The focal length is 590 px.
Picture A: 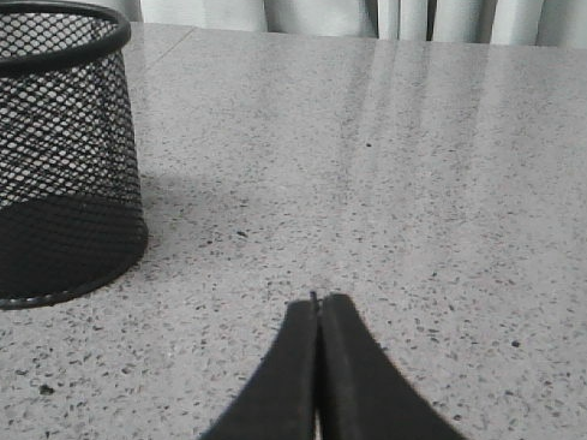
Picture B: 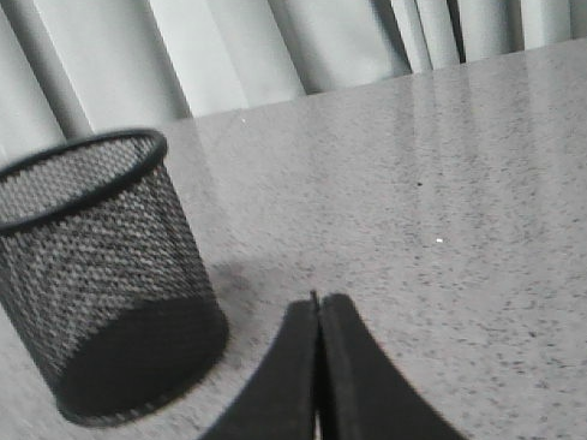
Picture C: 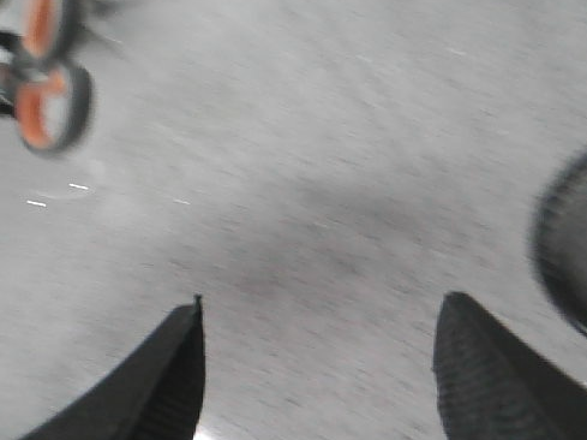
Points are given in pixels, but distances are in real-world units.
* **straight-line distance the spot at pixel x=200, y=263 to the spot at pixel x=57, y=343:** 17.5 cm
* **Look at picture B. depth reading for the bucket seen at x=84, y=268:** 22.5 cm
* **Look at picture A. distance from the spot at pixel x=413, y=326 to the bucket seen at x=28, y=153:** 15.0 cm
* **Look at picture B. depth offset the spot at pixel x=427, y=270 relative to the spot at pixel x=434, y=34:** -29.2 cm
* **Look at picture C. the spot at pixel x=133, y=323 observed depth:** 50.9 cm
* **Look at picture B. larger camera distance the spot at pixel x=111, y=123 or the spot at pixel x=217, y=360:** the spot at pixel x=111, y=123
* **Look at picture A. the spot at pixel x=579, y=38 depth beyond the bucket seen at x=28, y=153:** 39.1 cm
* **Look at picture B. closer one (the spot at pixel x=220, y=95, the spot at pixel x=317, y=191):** the spot at pixel x=317, y=191
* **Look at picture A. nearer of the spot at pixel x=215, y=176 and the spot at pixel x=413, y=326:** the spot at pixel x=413, y=326
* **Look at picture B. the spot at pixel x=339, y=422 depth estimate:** 7.4 cm
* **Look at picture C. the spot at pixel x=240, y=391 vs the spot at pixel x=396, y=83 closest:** the spot at pixel x=240, y=391
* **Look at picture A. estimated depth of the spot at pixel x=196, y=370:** 20.5 cm
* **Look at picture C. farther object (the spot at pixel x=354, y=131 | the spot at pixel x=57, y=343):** the spot at pixel x=57, y=343
